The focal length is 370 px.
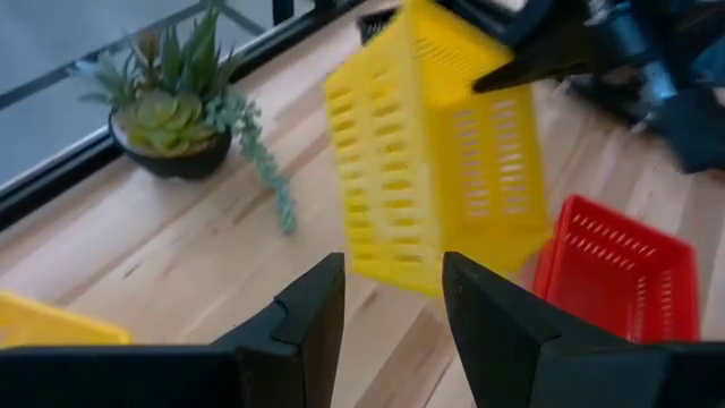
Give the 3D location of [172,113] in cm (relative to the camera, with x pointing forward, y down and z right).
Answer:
(29.3, -7.5, -15.5)

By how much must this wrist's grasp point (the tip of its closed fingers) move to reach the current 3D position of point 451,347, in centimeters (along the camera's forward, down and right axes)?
(19.5, 9.7, 6.1)

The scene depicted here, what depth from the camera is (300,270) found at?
322 millimetres

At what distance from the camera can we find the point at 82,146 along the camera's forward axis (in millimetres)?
344

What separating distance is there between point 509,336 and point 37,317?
0.28 metres

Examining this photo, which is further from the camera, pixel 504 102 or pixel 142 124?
pixel 142 124

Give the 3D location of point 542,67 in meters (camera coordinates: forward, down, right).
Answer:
(0.214, -0.082, 0.104)

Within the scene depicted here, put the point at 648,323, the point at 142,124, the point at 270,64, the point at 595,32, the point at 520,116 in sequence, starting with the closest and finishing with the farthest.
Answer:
the point at 595,32 → the point at 520,116 → the point at 142,124 → the point at 648,323 → the point at 270,64

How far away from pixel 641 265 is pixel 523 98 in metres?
0.22

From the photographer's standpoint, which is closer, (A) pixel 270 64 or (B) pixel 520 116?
(B) pixel 520 116

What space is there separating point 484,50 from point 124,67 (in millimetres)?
279

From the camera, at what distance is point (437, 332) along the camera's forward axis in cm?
30.9

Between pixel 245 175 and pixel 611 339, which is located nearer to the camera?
pixel 611 339

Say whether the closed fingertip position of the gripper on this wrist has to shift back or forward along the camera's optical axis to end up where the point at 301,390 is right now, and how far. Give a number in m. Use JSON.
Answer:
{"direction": "back", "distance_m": 0.051}

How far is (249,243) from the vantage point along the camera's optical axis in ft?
1.08

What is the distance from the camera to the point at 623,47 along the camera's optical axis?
0.18m

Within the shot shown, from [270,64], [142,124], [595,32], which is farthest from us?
[270,64]

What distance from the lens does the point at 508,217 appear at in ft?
0.84

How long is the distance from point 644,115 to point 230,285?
51.0cm

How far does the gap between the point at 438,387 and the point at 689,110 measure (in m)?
0.24

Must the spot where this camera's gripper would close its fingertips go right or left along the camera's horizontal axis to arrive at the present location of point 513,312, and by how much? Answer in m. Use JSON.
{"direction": "right", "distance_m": 0.018}

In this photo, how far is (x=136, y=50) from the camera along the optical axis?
29.6 cm

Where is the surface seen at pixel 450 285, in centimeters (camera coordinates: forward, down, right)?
(9.8, 2.1, 2.3)

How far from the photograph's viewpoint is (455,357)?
30.1cm

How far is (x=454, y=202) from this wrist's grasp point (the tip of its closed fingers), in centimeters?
16.4

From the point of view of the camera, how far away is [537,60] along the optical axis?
8.35 inches

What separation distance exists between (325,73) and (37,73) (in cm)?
176.4
